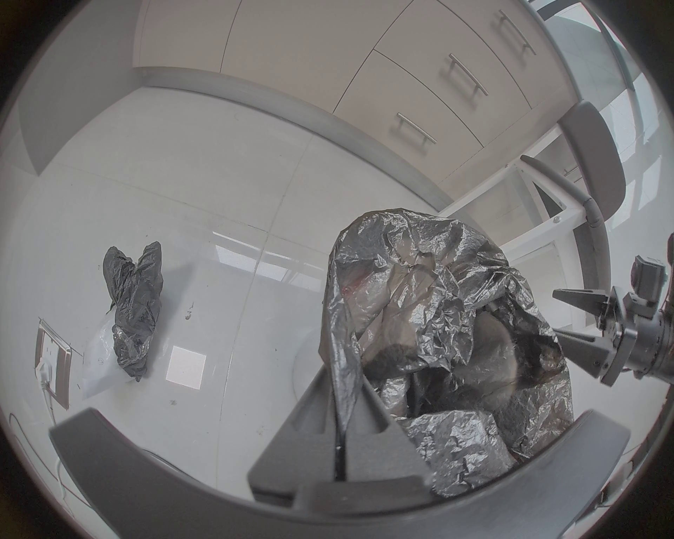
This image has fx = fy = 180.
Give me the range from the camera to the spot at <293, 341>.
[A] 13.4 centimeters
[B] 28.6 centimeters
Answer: [B] 28.6 centimeters
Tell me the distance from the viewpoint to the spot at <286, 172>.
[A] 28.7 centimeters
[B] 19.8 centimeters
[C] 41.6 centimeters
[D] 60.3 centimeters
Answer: [C] 41.6 centimeters
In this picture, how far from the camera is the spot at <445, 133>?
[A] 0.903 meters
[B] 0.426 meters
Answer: [B] 0.426 meters
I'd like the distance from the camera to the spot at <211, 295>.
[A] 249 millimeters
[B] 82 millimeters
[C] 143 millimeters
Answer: [A] 249 millimeters
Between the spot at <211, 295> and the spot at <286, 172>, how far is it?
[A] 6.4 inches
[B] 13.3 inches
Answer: [B] 13.3 inches
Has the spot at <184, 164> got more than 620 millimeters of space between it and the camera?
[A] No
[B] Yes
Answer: [A] No
